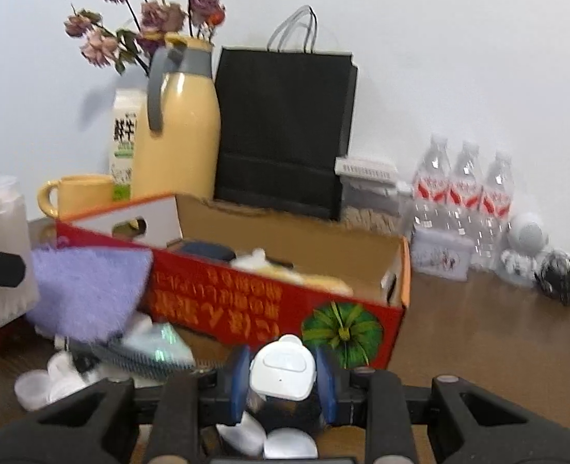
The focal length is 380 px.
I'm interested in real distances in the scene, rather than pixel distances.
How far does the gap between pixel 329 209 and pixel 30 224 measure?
19.85 inches

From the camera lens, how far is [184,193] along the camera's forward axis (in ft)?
1.857

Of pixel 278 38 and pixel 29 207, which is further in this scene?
pixel 29 207

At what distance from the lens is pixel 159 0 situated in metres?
0.769

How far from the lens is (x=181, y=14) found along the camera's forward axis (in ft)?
1.891

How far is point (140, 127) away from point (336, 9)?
1.462 feet

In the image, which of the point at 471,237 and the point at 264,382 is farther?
the point at 471,237

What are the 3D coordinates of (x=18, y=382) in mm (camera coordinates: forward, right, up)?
(189, -171, -92)

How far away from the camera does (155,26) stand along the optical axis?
1.847 feet

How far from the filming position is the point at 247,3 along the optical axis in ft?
2.356

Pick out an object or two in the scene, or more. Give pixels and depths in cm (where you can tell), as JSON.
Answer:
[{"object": "open red cardboard box", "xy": [271, 297], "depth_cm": 27.3}, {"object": "braided cable", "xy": [143, 358]}, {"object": "small white earbud case", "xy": [282, 366], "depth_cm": 11.7}, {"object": "purple cloth", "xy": [88, 290], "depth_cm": 27.1}]

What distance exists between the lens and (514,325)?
0.422 m

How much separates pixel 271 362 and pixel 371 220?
1.677 feet

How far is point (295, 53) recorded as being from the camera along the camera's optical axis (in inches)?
24.14

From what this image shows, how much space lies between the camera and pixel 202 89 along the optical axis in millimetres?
555

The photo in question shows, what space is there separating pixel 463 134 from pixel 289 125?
0.326 metres

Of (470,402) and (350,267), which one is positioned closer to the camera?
(470,402)

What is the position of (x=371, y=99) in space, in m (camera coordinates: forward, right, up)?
(0.693, 0.164, 0.254)
